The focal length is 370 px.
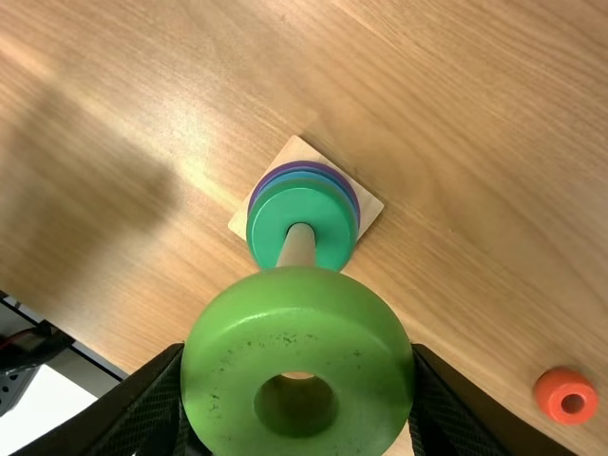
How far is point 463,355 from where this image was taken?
304mm

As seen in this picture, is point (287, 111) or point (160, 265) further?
point (160, 265)

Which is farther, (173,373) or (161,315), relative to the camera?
(161,315)

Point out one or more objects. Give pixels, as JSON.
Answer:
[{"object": "orange ring", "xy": [567, 395]}, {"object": "peg", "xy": [296, 245]}, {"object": "light green ring", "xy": [299, 332]}, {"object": "dark green ring", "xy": [332, 229]}]

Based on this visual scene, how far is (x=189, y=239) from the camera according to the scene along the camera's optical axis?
0.974 feet

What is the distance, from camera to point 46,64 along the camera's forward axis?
10.88 inches

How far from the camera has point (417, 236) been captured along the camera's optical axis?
0.287 meters

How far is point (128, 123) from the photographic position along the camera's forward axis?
28.2 cm

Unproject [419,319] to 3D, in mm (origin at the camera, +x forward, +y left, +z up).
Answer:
(300, -99, -74)

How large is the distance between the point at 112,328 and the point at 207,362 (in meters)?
0.285

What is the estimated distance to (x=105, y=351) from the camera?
0.319 m

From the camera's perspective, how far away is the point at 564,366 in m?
0.302

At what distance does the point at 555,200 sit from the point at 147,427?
0.311m

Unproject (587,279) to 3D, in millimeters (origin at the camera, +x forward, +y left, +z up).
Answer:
(287, -228, -40)

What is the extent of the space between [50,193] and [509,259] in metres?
0.370

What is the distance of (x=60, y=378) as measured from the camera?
32.9 centimetres

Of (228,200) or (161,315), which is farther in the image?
(161,315)

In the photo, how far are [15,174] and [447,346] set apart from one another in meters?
0.379
